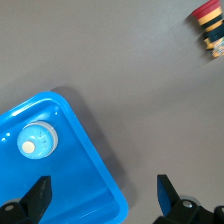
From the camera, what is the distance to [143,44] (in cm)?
28.7

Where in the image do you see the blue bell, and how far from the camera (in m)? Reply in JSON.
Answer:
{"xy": [37, 139], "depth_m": 0.285}

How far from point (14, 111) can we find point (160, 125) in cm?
23.8

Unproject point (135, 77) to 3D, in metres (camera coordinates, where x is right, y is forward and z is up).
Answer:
(0.038, 0.297, 0.057)

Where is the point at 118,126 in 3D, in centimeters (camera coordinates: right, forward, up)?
(1.2, 31.5, -2.5)

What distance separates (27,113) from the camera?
11.60 inches

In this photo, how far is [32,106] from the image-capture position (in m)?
0.282

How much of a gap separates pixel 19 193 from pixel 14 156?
7.6 centimetres

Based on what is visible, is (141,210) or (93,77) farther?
(141,210)

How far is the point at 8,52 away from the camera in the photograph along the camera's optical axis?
11.82 inches

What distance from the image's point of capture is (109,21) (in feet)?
0.930

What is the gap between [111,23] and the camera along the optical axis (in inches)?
11.17

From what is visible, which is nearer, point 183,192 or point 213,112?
point 213,112

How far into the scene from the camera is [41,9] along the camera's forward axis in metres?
0.285

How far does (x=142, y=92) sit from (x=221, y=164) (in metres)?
0.194

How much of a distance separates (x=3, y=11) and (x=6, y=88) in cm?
12.2

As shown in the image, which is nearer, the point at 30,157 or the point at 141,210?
the point at 30,157

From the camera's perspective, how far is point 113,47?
29.1 cm
